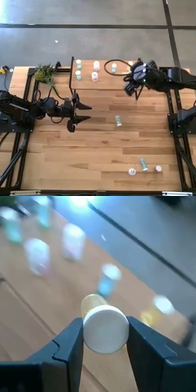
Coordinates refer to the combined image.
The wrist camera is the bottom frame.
Operator: what is distance of the white-capped yellow bottle near (103, 325) to the camera
I need it in centimeters. Leave out the unit.
Robot: 9.5
Operator: Which side of the fingers is the white-capped yellow bottle near (103, 325) on, and how far over? I need it in centimeters.
Robot: left: 0.3
